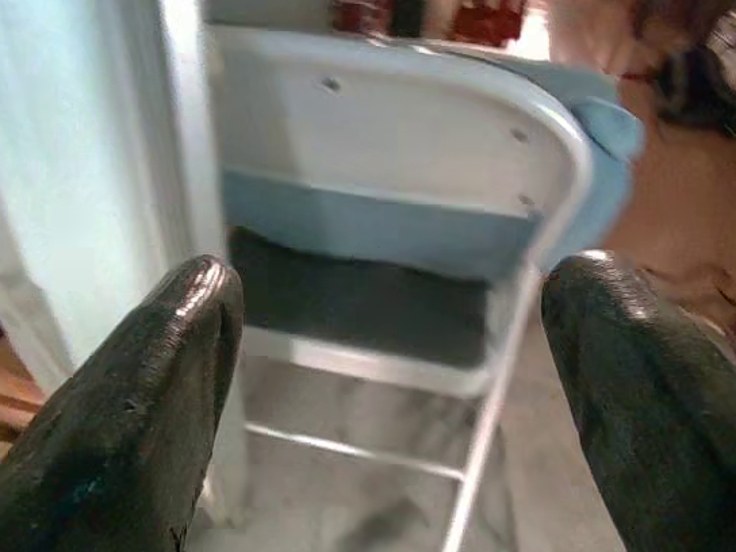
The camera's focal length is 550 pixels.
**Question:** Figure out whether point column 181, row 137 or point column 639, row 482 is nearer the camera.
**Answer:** point column 639, row 482

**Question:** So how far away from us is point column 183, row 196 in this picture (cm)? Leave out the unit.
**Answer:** 34.1

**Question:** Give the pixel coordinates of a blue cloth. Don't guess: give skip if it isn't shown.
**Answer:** column 605, row 149

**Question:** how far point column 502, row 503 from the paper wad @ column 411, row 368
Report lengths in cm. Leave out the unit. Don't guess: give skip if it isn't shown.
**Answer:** skip

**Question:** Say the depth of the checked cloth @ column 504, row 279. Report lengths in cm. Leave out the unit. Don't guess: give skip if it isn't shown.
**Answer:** skip

